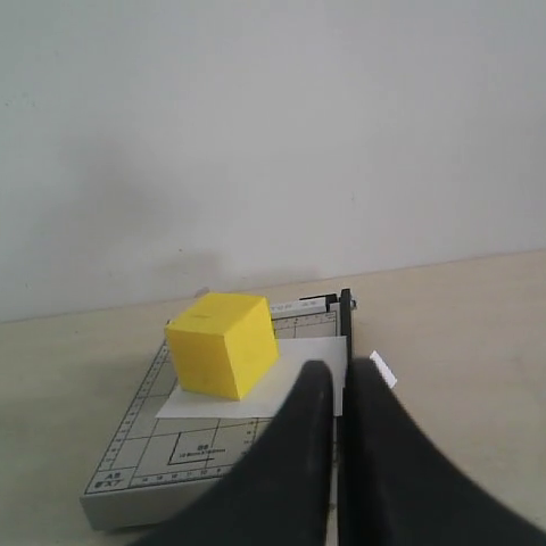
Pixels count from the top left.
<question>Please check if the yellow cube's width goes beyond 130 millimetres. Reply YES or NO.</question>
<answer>NO</answer>
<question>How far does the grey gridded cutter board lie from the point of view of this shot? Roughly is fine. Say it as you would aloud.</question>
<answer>Three hundred ninety-six millimetres</answer>
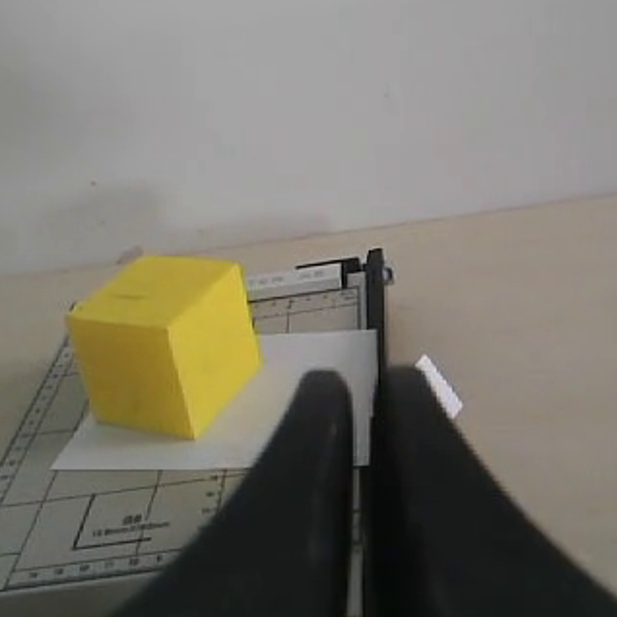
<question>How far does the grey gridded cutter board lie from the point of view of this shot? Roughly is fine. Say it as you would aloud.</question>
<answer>Three hundred ninety-seven millimetres</answer>
